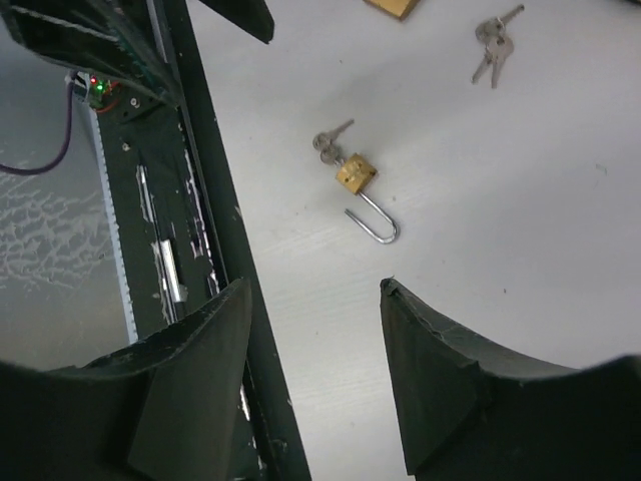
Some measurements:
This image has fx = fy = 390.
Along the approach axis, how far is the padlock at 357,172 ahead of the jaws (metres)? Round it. 0.19 m more.
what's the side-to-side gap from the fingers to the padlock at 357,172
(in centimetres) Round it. Probably 4 cm right.
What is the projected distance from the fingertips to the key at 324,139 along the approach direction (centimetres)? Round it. Estimated 23 cm.
